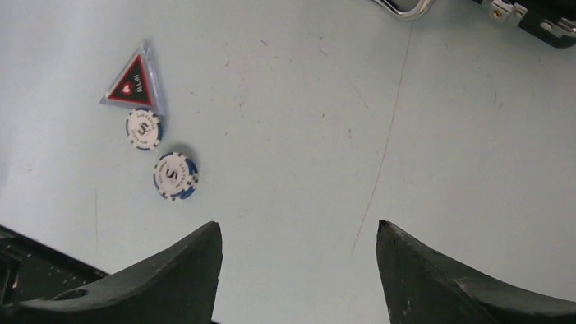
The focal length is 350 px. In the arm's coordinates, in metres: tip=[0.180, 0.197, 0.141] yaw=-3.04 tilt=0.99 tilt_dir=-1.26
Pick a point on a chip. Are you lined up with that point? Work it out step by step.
Chip: pixel (143, 125)
Going straight down, the gripper lands at: (352, 221)
Gap right in the image ≈ -0.192 m
Gap up in the image ≈ 0.088 m
Image right, in the arm's axes = (cos(yaw), sin(yaw)) = (cos(-3.04), sin(-3.04)) = (-0.995, -0.101)
Image up, in the arm's axes = (-sin(yaw), cos(yaw)) = (0.101, -0.995)
Move = gap right × image right + gap up × image up = -0.192 × (-0.995, -0.101) + 0.088 × (0.101, -0.995) = (0.200, -0.068) m
Target = tip + move = (0.180, 0.197) + (0.200, -0.068) = (0.380, 0.129) m
Distance to move = √(0.200² + (-0.068)²) = 0.211 m
Lined up (within 0.02 m)? 0.211 ≥ 0.02, so no
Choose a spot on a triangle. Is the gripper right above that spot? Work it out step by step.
Triangle: pixel (131, 91)
Going straight down, the gripper lands at: (352, 221)
Gap right in the image ≈ -0.204 m
Gap up in the image ≈ 0.120 m
Image right, in the arm's axes = (cos(yaw), sin(yaw)) = (cos(-3.04), sin(-3.04)) = (-0.995, -0.101)
Image up, in the arm's axes = (-sin(yaw), cos(yaw)) = (0.101, -0.995)
Move = gap right × image right + gap up × image up = -0.204 × (-0.995, -0.101) + 0.120 × (0.101, -0.995) = (0.215, -0.099) m
Target = tip + move = (0.180, 0.197) + (0.215, -0.099) = (0.395, 0.098) m
Distance to move = √(0.215² + (-0.099)²) = 0.237 m
Lined up (within 0.02 m)? 0.237 ≥ 0.02, so no
